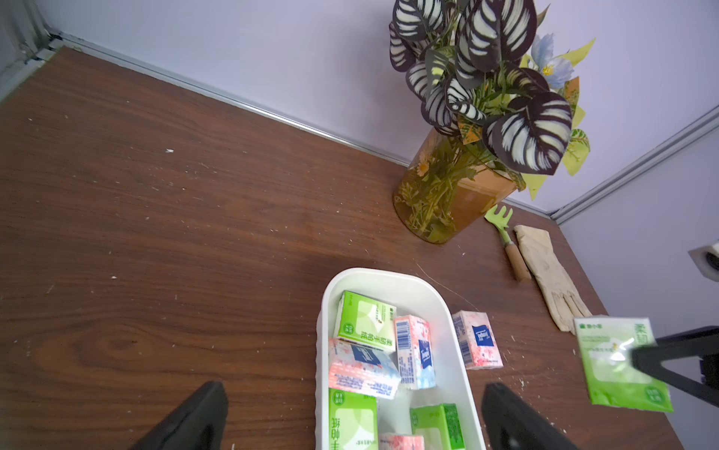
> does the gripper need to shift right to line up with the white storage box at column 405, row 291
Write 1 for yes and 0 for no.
1
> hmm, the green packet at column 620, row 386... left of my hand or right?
right
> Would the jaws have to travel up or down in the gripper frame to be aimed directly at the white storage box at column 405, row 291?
down
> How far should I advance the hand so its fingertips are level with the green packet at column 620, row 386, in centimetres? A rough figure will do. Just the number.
9
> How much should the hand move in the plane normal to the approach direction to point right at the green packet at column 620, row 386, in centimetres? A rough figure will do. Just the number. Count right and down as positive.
[24, 12]
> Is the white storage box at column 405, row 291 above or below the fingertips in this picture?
above
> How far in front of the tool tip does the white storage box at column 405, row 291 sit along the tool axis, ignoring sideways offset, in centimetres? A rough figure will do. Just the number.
21
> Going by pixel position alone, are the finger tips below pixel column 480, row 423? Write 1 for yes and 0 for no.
0
